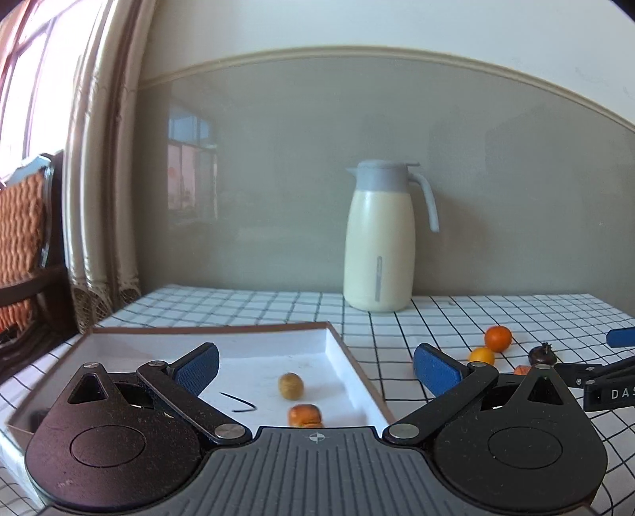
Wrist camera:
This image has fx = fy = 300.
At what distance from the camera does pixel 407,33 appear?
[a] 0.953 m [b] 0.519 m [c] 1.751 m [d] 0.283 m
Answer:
[b] 0.519 m
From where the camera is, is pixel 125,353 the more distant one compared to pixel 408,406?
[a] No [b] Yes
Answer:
[b] Yes
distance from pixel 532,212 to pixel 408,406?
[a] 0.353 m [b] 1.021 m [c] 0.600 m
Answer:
[c] 0.600 m
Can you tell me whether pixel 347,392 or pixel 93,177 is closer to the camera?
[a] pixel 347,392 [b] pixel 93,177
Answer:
[a] pixel 347,392
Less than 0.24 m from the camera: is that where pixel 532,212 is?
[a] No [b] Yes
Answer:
[a] No
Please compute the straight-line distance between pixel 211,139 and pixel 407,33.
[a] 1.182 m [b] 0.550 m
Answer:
[b] 0.550 m
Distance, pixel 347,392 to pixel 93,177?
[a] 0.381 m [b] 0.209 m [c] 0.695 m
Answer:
[c] 0.695 m
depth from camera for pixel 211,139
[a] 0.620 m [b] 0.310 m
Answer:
[a] 0.620 m
